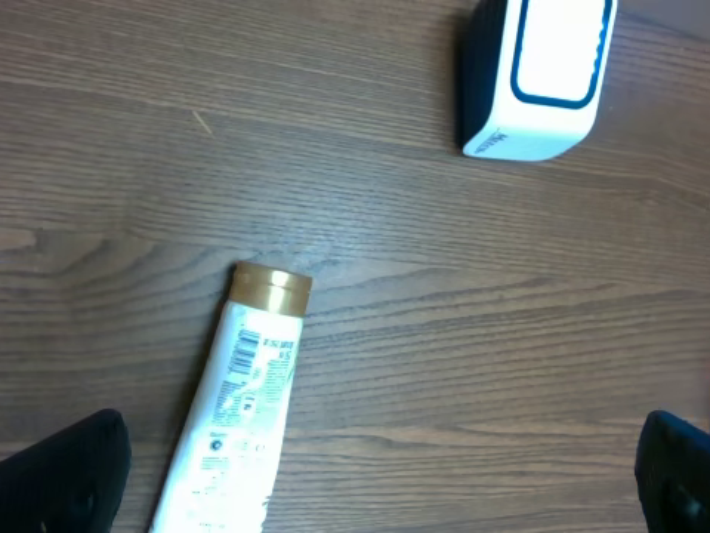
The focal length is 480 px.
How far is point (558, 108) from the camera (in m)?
0.338
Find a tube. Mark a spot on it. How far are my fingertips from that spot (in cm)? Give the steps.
Where the fingertips would meet: at (371, 438), depth ≈ 9.5 cm
Tube: at (224, 465), depth ≈ 28.5 cm
Ahead = object depth − fingertip depth = 28.5 − 9.5 = 19.0 cm
Right of the fingertips ≈ -9.0 cm
Down from the fingertips ≈ 8.4 cm
Straight-line distance = √(ahead² + right² + down²) = √(19.0² + (-9.0)² + 8.4²) = 22.6 cm
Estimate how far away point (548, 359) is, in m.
0.405
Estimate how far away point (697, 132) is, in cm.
48.0
